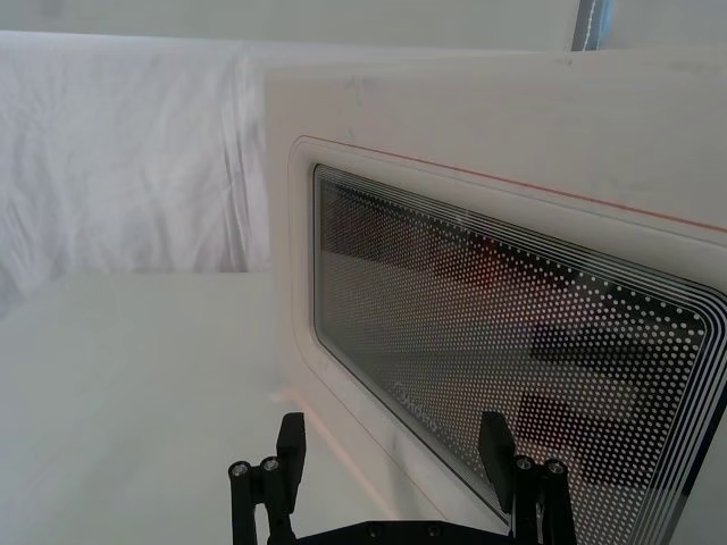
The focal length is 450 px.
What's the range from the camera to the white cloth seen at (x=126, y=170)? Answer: About 0.64 m.
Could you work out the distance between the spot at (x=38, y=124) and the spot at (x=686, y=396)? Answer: About 0.76 m.
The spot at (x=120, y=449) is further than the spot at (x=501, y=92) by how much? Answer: About 0.18 m.
